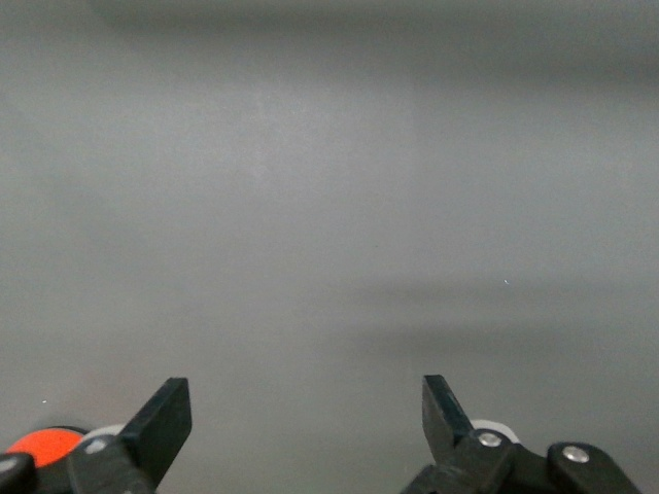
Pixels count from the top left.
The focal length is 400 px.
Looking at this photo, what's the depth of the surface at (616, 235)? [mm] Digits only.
552
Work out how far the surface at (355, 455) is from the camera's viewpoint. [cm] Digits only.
61.2
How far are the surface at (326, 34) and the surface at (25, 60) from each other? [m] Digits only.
0.418
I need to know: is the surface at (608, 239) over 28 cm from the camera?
yes
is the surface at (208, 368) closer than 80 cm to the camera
yes
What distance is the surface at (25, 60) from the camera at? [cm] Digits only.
54.8
